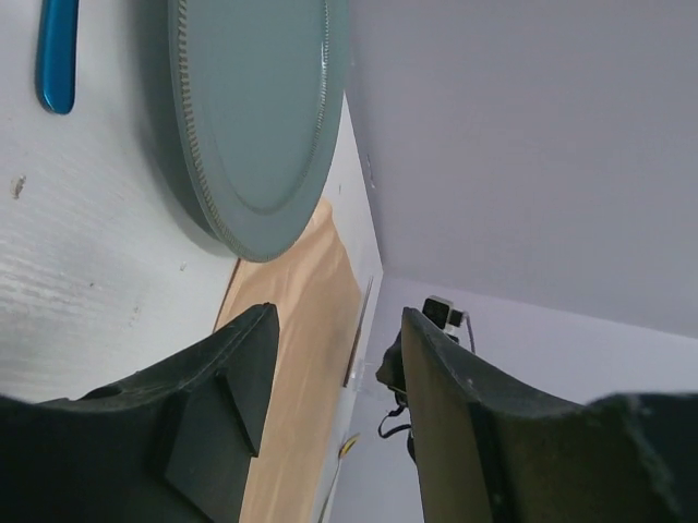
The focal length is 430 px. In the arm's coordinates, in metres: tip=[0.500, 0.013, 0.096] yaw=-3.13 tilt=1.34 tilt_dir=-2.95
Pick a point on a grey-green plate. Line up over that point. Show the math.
Grey-green plate: pixel (257, 64)
Spot straight below the gripper: (123, 271)
Offset right in the image ≈ 0.133 m
Offset up in the image ≈ 0.040 m
Image right, in the arm's axes = (cos(yaw), sin(yaw)) = (cos(-3.13), sin(-3.13)) = (-1.000, -0.012)
Image up, in the arm's axes = (-sin(yaw), cos(yaw)) = (0.012, -1.000)
Move = offset right · image right + offset up · image up = 0.133 · (-1.000, -0.012) + 0.040 · (0.012, -1.000) = (-0.133, -0.042) m
Target = tip + move = (0.500, 0.013) + (-0.133, -0.042) = (0.367, -0.029) m
Length of the move = √((-0.133)² + (-0.042)²) = 0.139 m
Lined up already (within 0.02 m)? 0.139 ≥ 0.02, so no
